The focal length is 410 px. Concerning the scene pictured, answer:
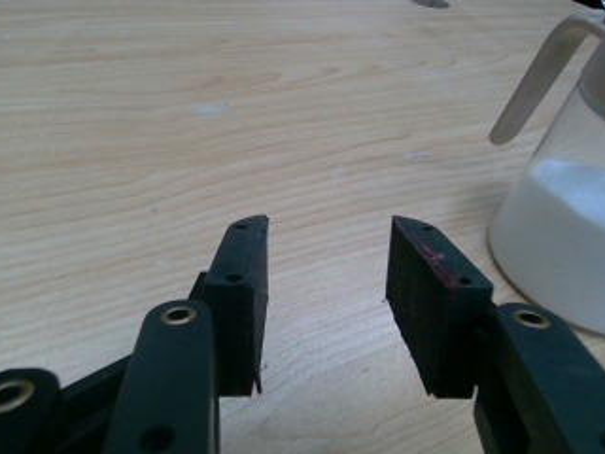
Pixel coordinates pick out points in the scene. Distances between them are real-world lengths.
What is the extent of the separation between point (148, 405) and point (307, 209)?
14.9cm

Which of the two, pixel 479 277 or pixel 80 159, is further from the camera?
pixel 80 159

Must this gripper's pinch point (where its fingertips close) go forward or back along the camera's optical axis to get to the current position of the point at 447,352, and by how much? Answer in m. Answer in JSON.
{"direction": "back", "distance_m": 0.038}

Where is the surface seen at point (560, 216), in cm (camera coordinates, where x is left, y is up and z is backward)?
(-9.6, 0.4, -15.5)

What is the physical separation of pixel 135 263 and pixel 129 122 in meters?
0.105

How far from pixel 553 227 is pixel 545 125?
6.58 inches

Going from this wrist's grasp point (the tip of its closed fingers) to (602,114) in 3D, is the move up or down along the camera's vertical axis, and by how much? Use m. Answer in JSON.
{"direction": "up", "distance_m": 0.046}

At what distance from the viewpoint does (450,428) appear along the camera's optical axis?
13.0cm

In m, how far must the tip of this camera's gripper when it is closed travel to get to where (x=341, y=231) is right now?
0.074

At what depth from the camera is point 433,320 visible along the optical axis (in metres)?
0.078

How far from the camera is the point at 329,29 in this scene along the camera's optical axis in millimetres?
373

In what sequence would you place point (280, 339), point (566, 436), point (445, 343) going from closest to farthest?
point (566, 436) → point (445, 343) → point (280, 339)

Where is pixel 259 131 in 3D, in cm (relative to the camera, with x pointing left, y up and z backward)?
(2.5, 5.5, -23.7)

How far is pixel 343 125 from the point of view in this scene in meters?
0.253

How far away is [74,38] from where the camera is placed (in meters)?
0.292

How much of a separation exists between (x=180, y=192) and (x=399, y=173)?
0.116 metres

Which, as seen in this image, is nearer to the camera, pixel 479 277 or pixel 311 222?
pixel 479 277

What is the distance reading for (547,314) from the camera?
0.070 meters

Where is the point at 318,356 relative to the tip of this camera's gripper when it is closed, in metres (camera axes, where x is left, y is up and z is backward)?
(0.001, -0.037, -0.027)

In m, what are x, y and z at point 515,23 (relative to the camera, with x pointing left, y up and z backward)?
(-0.236, 0.226, -0.462)

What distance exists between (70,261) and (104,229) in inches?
0.78

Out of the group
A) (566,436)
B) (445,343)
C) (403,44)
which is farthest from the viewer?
(403,44)

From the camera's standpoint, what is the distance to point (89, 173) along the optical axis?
0.630 ft

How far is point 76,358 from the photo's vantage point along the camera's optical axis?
128 millimetres

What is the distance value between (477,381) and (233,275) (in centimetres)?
4.8

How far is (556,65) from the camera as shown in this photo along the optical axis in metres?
0.184
